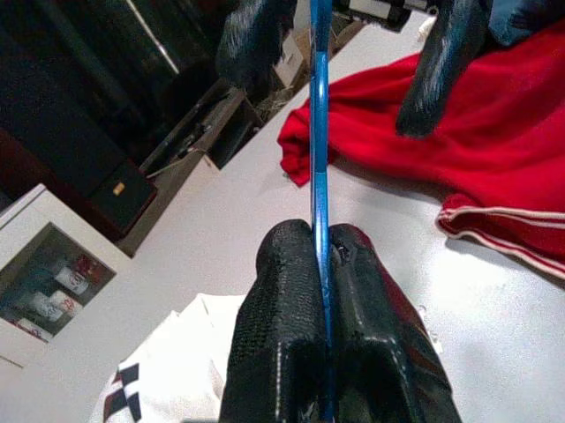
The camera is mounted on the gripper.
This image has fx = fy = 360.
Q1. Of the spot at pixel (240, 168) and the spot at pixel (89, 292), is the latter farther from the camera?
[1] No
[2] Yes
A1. 2

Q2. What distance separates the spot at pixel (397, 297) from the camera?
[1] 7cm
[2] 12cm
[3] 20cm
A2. 1

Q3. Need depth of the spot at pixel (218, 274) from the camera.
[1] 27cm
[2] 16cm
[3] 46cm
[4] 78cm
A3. 3

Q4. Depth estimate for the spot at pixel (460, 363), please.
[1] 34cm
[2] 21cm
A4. 2

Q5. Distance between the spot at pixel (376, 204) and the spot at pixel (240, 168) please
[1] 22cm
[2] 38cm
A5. 2

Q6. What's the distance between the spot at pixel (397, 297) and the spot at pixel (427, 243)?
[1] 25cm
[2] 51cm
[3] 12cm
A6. 1

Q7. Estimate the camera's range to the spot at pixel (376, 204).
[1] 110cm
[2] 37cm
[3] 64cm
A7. 2

